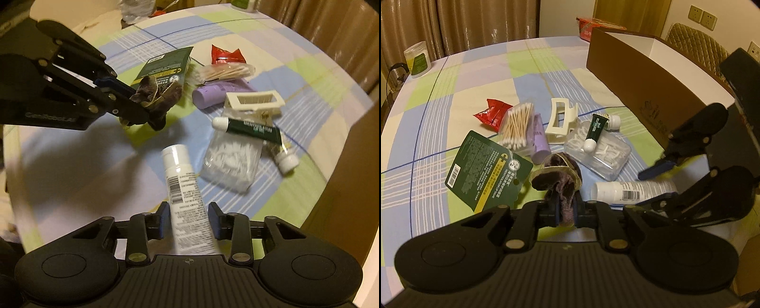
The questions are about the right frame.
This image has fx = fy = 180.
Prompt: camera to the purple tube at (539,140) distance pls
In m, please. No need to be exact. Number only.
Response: 0.23

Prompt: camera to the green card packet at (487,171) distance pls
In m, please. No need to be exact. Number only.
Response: 0.20

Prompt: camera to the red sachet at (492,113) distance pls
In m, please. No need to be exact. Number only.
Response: 0.26

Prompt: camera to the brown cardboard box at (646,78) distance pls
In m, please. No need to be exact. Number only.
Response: 0.26

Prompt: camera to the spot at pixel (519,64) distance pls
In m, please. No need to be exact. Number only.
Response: 0.41

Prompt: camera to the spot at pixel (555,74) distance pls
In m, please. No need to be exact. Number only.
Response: 0.39

